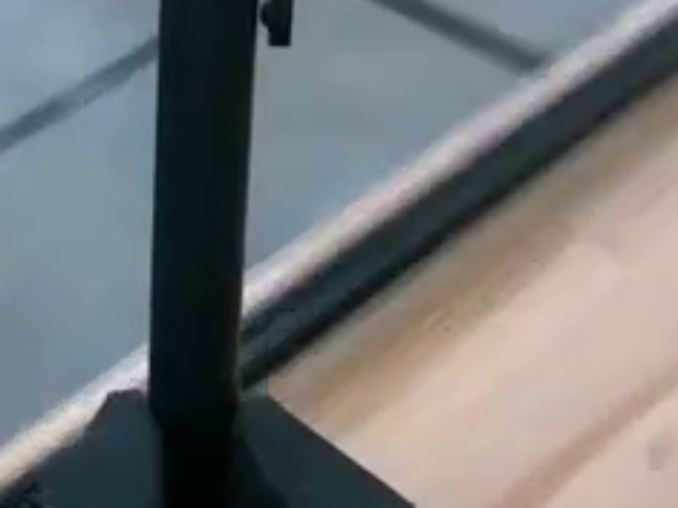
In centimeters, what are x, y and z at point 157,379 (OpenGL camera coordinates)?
(-1.9, -1.3, -9.5)

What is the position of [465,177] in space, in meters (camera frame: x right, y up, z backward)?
(0.051, 0.032, -0.424)

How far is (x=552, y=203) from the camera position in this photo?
425mm

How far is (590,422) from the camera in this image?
0.351m

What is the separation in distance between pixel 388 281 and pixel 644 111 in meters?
0.152

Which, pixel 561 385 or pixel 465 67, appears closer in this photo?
pixel 561 385

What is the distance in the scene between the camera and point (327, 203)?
172.5 cm

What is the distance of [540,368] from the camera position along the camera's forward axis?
0.368 meters

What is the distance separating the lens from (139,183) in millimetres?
1771

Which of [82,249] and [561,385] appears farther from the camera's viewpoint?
[82,249]

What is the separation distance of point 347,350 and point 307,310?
2.2 centimetres

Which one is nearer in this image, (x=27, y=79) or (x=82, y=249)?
(x=82, y=249)

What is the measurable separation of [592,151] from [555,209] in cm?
4.1

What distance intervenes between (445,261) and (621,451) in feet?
0.340

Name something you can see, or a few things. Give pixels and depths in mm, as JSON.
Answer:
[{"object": "black pen", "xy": [203, 134], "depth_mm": 88}]

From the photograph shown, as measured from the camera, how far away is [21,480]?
0.321 m

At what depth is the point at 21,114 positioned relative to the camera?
1.941 meters

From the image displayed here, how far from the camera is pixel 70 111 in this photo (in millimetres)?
1931
